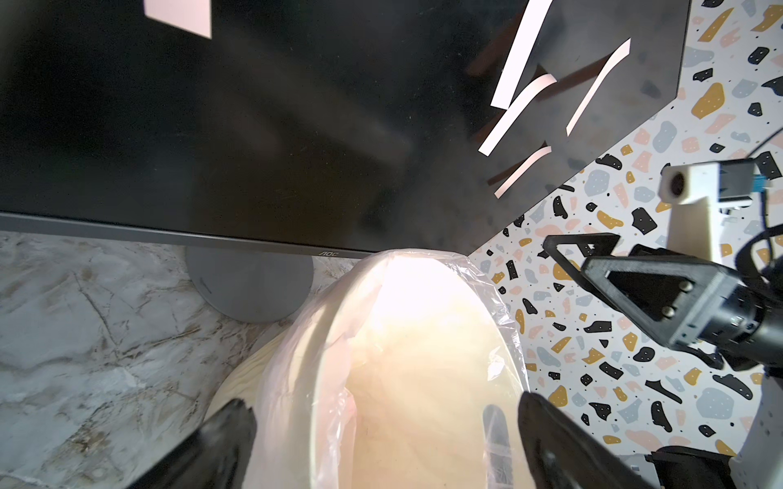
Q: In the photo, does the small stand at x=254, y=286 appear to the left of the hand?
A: Yes.
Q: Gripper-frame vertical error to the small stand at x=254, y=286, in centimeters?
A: Down: 14.9 centimeters.
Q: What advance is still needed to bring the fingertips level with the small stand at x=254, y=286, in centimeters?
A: 29.7 centimeters.
